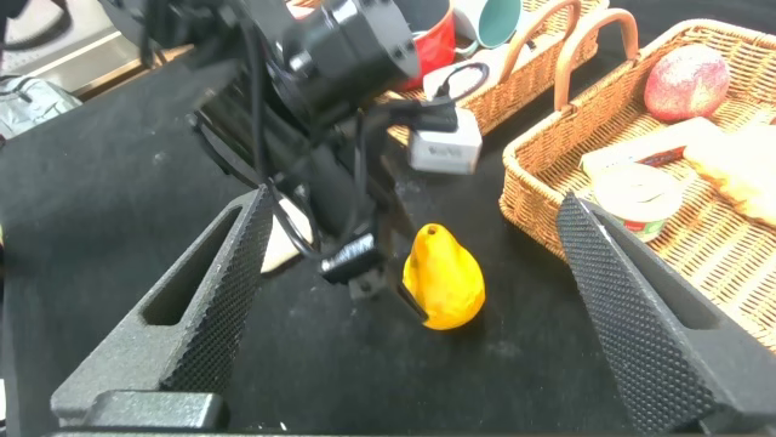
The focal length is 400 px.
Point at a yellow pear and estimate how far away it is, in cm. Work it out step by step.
Position in the image: (443, 279)
Edges: (415, 236), (468, 322)
Size in pixels = √((468 − 415)² + (322 − 236)²) = 101 px
Actual size ≈ 7.8 cm
Distance from the camera = focal length × actual size ÷ size in pixels = 400 × 7.8 ÷ 101 = 30.9 cm
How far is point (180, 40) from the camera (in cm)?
21.7
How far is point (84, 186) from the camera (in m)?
0.539
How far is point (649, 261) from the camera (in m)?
0.093
